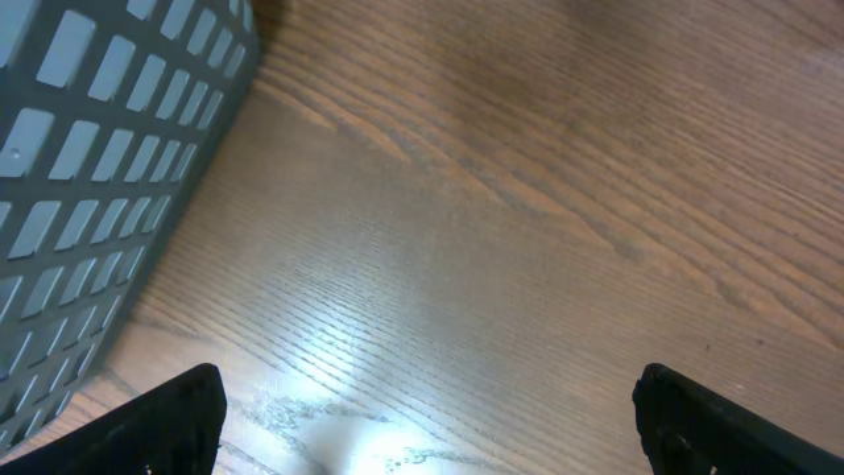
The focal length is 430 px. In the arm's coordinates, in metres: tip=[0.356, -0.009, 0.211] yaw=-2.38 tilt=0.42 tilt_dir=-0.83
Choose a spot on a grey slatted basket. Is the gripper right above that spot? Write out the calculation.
Grey slatted basket: at (127, 73)
Going straight down, the gripper lands at: (420, 274)
Error right in the image ≈ -0.124 m
Error up in the image ≈ 0.099 m
Image right, in the arm's axes = (cos(yaw), sin(yaw)) = (cos(-2.38), sin(-2.38)) = (-0.724, -0.690)
Image up, in the arm's axes = (-sin(yaw), cos(yaw)) = (0.690, -0.724)
Move = error right × image right + error up × image up = -0.124 × (-0.724, -0.690) + 0.099 × (0.690, -0.724) = (0.158, 0.014) m
Target = tip + move = (0.356, -0.009) + (0.158, 0.014) = (0.514, 0.005) m
Distance to move = √(0.158² + 0.014²) = 0.159 m
Lined up (within 0.02 m)? 0.159 ≥ 0.02, so no
